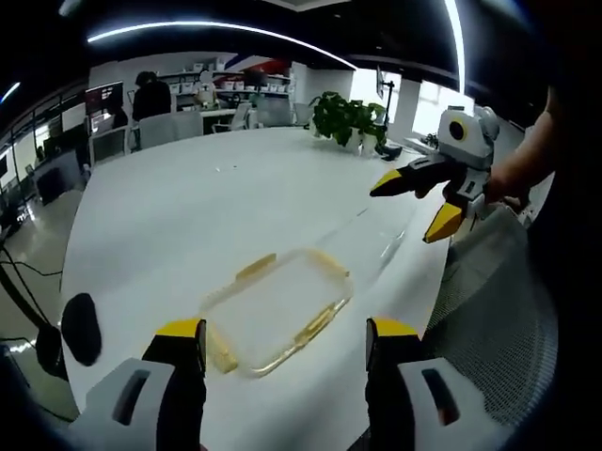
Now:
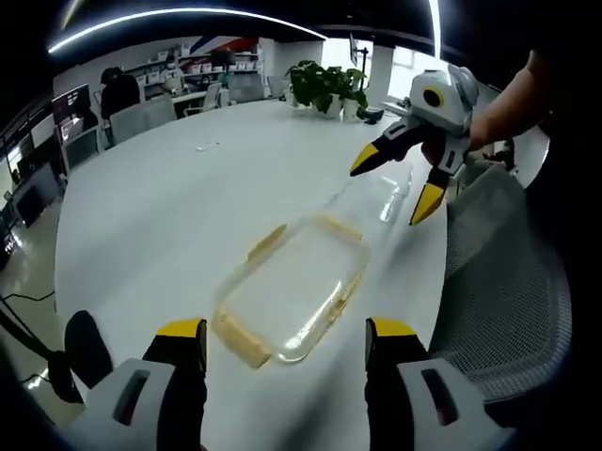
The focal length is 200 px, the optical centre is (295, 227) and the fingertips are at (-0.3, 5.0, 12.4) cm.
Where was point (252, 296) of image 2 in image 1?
[233, 312]
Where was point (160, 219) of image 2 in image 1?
[170, 228]
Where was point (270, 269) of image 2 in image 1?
[255, 291]
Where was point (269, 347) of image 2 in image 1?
[237, 356]
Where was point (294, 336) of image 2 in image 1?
[263, 352]
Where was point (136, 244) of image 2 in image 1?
[145, 247]
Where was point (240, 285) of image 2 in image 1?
[225, 301]
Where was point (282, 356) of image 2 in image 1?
[249, 367]
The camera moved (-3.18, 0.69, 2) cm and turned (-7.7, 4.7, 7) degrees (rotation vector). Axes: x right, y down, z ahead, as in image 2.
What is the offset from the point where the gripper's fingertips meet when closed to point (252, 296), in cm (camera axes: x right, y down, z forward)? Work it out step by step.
Match in image 1: (233, 312)
Lens distortion: too large to triangulate
Depth by eye ≈ 18.8 cm
Right of the camera ≈ -4.3 cm
Down from the camera ≈ 6.9 cm
Offset = (right, down, depth) - fingertips = (-4.3, 6.9, 18.8) - (-0.3, 5.0, 12.4) = (-4.0, 1.9, 6.4) cm
Between the fingers? no
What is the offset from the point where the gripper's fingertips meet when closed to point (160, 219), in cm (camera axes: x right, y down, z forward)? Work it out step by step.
Match in image 1: (170, 228)
Lens distortion: too large to triangulate
Depth by eye ≈ 26.0 cm
Right of the camera ≈ -21.1 cm
Down from the camera ≈ -1.3 cm
Offset = (right, down, depth) - fingertips = (-21.1, -1.3, 26.0) - (-0.3, 5.0, 12.4) = (-20.8, -6.3, 13.6) cm
Between the fingers? no
